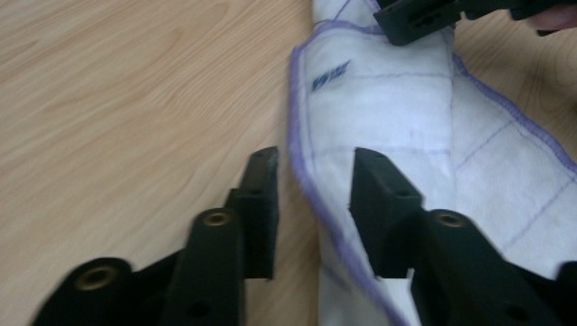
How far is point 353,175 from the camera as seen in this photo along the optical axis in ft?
0.323

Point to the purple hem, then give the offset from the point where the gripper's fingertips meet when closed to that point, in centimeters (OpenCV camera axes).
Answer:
(300, 163), offset (-0.4, -0.7, 3.5)

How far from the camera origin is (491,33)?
0.222m

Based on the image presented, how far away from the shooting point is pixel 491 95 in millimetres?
193

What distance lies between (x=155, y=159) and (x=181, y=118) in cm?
2.9

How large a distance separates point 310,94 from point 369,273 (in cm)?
9.8

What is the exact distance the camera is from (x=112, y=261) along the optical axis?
0.201 feet

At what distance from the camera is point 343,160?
13.3 cm

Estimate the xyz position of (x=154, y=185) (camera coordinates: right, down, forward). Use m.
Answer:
(-0.071, 0.012, 0.157)

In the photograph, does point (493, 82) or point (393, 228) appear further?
point (493, 82)

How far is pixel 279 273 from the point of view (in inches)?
5.51

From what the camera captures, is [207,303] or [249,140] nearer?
[207,303]

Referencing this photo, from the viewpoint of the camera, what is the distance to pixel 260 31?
212 millimetres

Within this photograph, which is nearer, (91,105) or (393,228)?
(393,228)

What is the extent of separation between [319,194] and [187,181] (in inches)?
2.92

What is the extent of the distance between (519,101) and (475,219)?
9.6cm

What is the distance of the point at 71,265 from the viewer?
0.138 m

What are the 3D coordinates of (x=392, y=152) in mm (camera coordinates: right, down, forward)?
(49, -5, 140)
